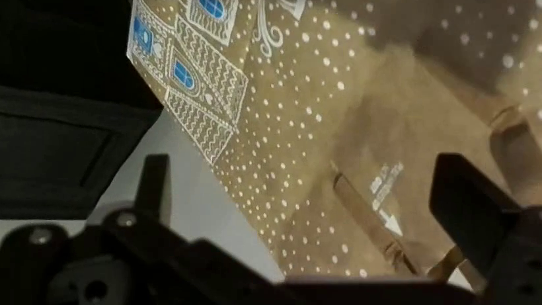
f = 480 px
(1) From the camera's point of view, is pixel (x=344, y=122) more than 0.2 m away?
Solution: yes
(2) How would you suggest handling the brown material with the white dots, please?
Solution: Gently, to avoid creasing or tearing it.
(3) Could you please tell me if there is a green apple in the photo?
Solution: No, there is no green apple in the photo.
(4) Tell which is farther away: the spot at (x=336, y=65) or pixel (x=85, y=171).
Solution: pixel (x=85, y=171)
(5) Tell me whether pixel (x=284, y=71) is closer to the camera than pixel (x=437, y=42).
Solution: no
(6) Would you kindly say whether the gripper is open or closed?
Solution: The gripper is open, with its two fingers apart.
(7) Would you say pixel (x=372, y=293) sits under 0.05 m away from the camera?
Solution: no
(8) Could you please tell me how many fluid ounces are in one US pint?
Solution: 16 fluid ounces.
